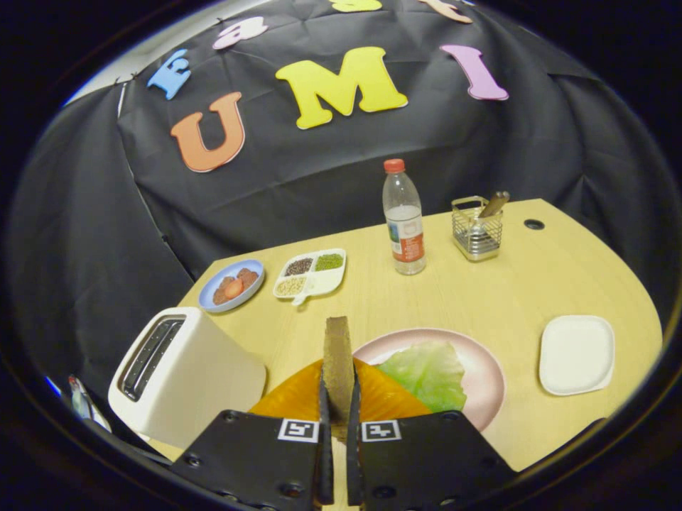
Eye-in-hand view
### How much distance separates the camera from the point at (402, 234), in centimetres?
About 38.1 cm

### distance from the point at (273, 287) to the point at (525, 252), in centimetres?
About 58.2 cm

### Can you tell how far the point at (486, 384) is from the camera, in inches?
About 7.0 in

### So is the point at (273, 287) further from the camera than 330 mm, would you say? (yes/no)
Yes

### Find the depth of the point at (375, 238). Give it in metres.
About 0.607 m

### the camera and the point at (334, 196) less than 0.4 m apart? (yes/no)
No

